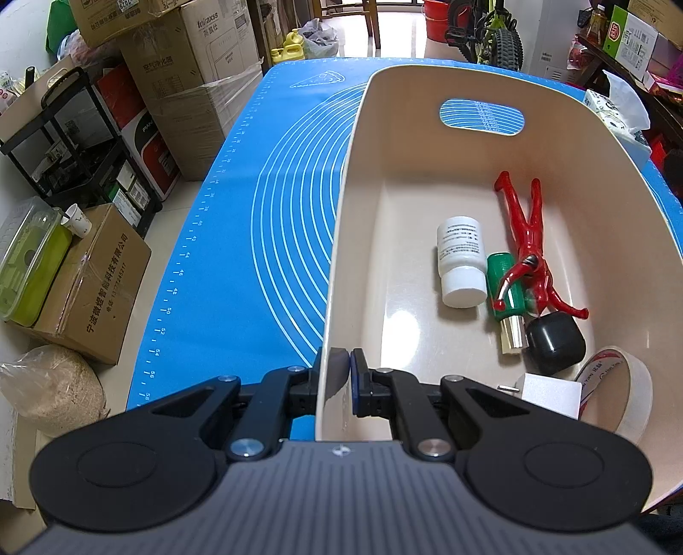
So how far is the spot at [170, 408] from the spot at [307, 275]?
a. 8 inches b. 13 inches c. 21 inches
a
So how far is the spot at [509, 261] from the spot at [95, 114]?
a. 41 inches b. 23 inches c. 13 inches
a
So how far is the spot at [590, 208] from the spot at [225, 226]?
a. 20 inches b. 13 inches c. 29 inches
b
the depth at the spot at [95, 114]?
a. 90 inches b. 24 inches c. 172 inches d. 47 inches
b
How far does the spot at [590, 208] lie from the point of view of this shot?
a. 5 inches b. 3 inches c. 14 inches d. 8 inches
d
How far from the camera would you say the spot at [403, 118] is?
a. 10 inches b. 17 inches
a
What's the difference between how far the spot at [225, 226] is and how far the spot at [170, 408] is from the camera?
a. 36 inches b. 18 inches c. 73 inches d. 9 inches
d
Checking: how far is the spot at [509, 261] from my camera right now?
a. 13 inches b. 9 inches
b
